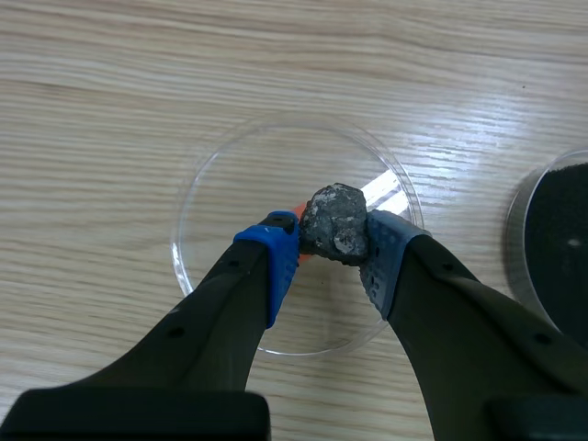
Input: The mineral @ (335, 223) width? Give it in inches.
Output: 1
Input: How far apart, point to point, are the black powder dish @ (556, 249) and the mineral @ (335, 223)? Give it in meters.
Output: 0.09
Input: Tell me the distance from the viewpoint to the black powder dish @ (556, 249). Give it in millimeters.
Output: 137
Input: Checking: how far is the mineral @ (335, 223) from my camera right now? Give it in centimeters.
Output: 13
